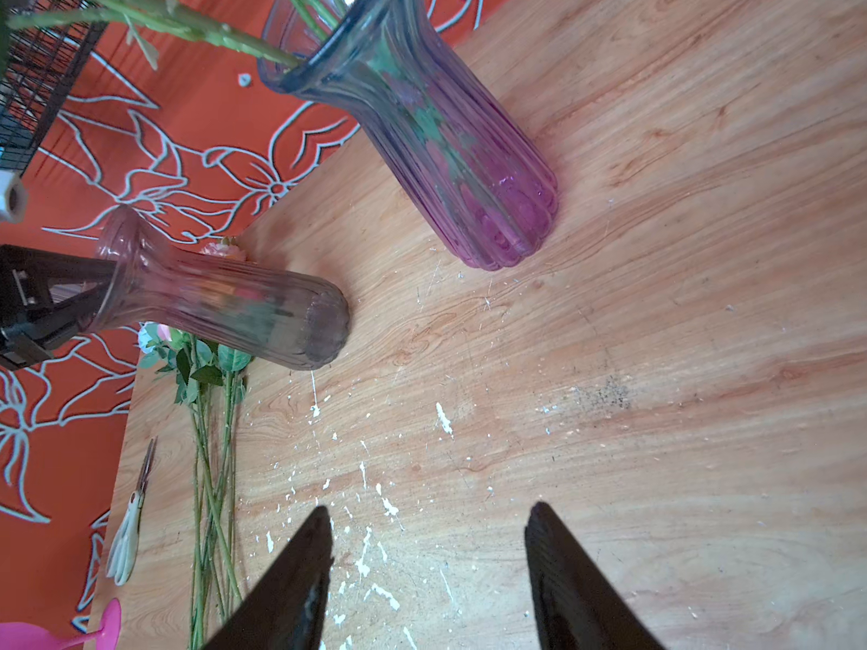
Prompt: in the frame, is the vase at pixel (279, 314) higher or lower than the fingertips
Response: higher

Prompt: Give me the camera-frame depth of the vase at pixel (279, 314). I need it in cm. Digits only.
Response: 36.6

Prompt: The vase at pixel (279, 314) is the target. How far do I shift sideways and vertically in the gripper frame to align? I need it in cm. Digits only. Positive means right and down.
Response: (-14.9, 7.8)

